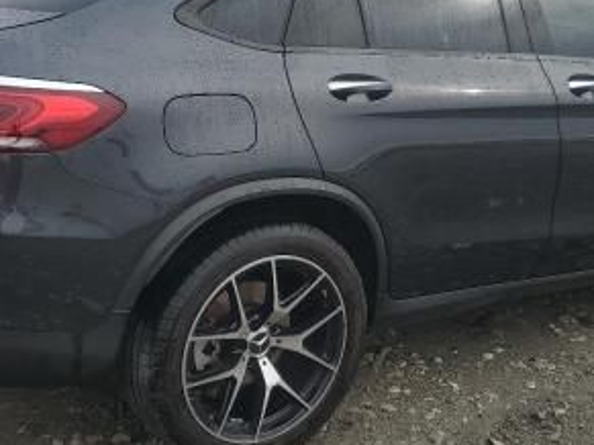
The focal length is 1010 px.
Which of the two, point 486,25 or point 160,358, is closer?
point 160,358

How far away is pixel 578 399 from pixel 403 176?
1.18 m

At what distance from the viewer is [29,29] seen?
2.74 meters

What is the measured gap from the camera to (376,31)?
10.6 feet

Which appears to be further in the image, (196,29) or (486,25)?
(486,25)

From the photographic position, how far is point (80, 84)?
8.71ft

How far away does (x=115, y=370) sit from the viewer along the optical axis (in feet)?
9.62

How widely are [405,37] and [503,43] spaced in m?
0.44

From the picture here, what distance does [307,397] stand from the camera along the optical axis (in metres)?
3.27

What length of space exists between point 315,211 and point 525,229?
2.88 ft

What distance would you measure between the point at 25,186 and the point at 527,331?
2.39 meters

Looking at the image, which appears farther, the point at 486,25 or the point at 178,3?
the point at 486,25

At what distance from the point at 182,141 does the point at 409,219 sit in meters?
0.87

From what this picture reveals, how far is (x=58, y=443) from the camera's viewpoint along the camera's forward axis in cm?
331

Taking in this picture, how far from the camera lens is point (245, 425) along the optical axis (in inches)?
126

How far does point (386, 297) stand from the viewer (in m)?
3.37

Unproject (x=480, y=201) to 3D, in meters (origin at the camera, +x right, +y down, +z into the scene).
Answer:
(0.62, -0.07, 3.42)

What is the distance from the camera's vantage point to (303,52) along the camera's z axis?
304 cm

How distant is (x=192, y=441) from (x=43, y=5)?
134 cm

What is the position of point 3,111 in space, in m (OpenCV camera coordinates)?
(-0.75, -0.29, 2.60)

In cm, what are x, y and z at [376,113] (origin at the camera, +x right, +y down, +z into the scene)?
(25, -34, 314)
